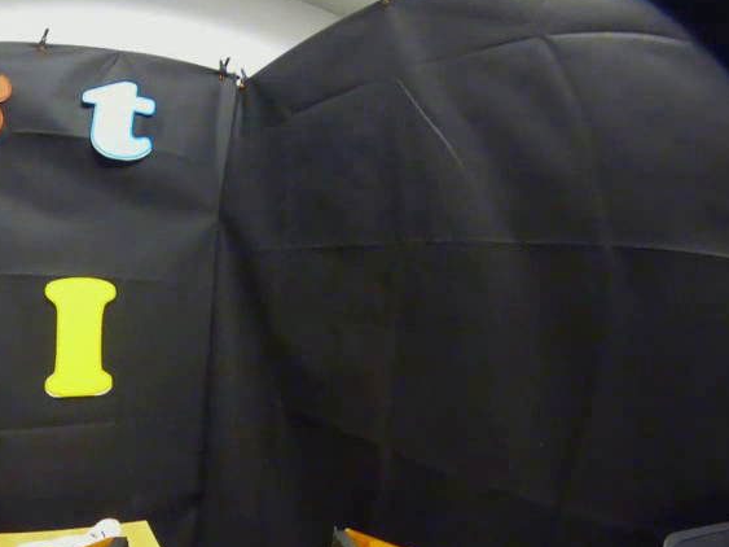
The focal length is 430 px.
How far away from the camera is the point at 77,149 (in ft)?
2.676

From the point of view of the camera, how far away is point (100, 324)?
84.4 centimetres

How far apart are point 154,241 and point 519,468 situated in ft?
3.211

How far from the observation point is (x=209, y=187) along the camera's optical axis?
1.109 meters

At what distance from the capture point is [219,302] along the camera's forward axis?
1.082 m

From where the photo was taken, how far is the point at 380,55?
0.775 metres

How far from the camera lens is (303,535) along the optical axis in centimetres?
76.0

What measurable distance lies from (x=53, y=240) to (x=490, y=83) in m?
0.968

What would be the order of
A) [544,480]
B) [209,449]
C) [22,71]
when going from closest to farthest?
1. [544,480]
2. [22,71]
3. [209,449]

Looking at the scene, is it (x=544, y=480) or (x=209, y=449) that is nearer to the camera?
(x=544, y=480)

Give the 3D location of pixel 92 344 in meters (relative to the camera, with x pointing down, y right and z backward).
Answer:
(0.175, -0.641, -0.822)

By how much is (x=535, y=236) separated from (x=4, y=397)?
1095mm

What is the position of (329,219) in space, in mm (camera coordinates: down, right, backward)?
(-123, -66, -839)

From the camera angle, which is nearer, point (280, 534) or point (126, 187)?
point (280, 534)

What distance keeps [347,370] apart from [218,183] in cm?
73.8

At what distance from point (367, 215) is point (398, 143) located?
16.5 cm

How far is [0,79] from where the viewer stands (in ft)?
2.109

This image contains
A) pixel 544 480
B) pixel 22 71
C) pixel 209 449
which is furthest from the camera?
pixel 209 449

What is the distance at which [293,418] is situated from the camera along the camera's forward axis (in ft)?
2.806

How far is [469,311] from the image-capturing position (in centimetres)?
59.7

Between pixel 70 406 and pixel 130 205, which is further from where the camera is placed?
pixel 130 205

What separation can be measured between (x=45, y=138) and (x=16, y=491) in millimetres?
1030

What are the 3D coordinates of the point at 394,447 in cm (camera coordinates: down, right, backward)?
(31.8, 6.5, -63.9)
